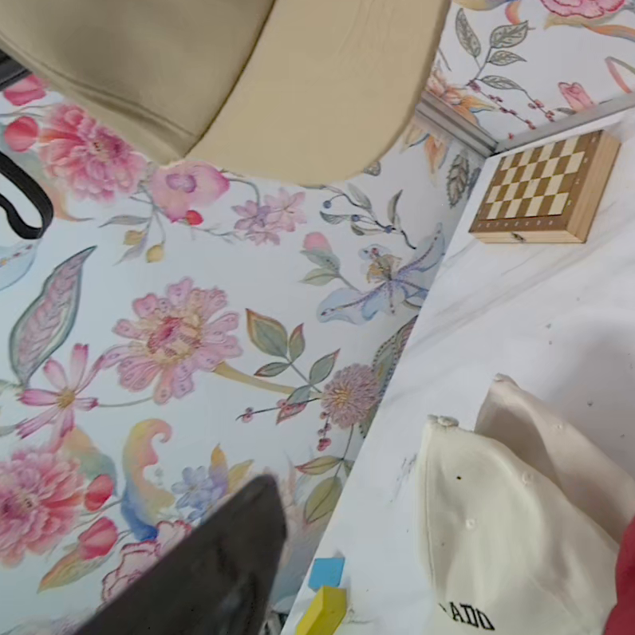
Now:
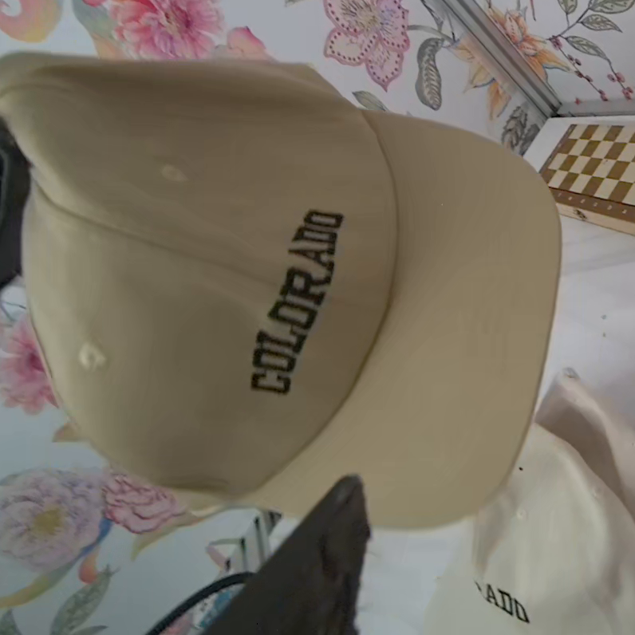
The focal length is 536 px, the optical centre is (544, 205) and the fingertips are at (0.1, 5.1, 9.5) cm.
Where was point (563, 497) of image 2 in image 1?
[502, 495]
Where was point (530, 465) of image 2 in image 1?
[467, 471]
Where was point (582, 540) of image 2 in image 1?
[523, 530]
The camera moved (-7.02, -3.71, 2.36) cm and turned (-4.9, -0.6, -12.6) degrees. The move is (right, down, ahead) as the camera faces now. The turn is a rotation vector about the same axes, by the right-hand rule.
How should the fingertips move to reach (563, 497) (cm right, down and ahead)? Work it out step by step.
Match in image 1: (502, 495)
Lens distortion: small
With the camera's turn undone = (502, 495) rotated by (4.9, 0.6, 12.6) degrees = (454, 424)
Parallax in x = 454 - 563 = -109 px
Pixels from centre = 454 - 544 = -90 px
Depth = (focal length * move right - pixels from centre * move ahead) / parallax = (536 * (-7.02) - (-90) * 2.36) / (-109) = (-3762.72 - (-212.4)) / (-109) = -3550.32 / (-109) = 32.6 cm
Right of the camera ~ 1.2 cm
Down from the camera ~ 16.6 cm
From the fingertips = (right, down, depth) - fingertips = (1.2, 16.6, 32.6) - (0.1, 5.1, 9.5) = (1.1, 11.5, 23.1) cm
If I closed now, would that point be between the fingertips? no
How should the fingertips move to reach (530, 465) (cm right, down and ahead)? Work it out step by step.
Match in image 1: (467, 471)
Lens distortion: small
With the camera's turn undone = (467, 471) rotated by (4.9, 0.6, 12.6) degrees = (426, 395)
Parallax in x = 426 - 530 = -104 px
Pixels from centre = 426 - 544 = -118 px
Depth = (focal length * move right - pixels from centre * move ahead) / parallax = (536 * (-7.02) - (-118) * 2.36) / (-104) = (-3762.72 - (-278.48)) / (-104) = -3484.24 / (-104) = 33.5 cm
Right of the camera ~ -0.9 cm
Down from the camera ~ 15.2 cm
From the fingertips = (right, down, depth) - fingertips = (-0.9, 15.2, 33.5) - (0.1, 5.1, 9.5) = (-1.0, 10.1, 24.0) cm
If I closed now, would that point be between the fingertips? no
